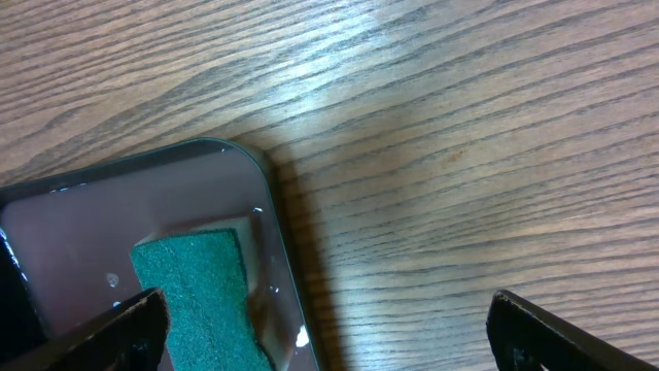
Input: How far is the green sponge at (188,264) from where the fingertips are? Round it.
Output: 0.09 metres
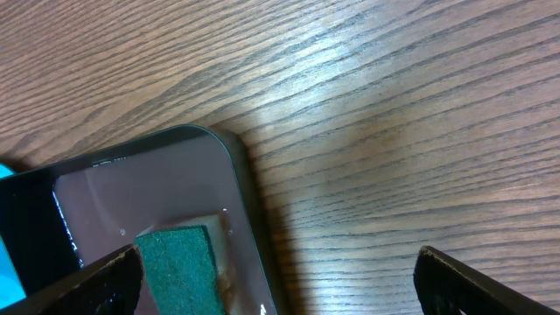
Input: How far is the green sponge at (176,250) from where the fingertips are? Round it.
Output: 0.10 metres
